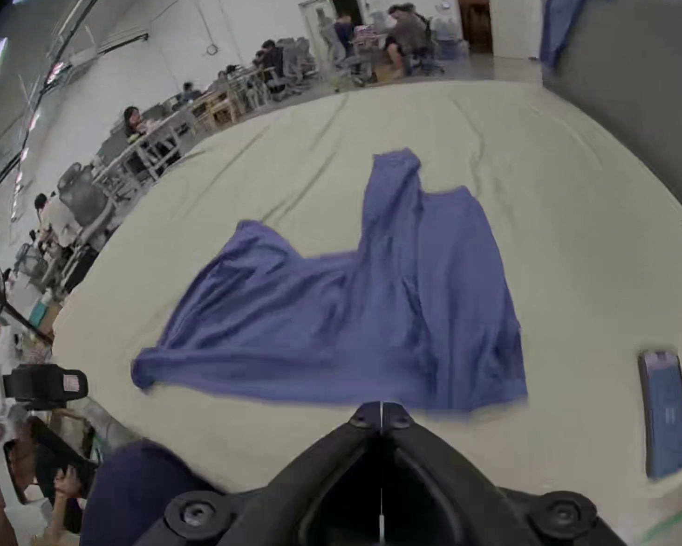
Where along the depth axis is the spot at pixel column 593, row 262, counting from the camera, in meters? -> 0.246
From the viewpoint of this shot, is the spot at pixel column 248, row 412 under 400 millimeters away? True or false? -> true
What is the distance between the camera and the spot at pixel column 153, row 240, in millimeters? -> 676
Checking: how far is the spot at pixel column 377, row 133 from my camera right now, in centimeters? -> 64.7
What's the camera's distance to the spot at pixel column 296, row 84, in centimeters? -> 403.3
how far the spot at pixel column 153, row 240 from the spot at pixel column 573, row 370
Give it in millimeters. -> 960
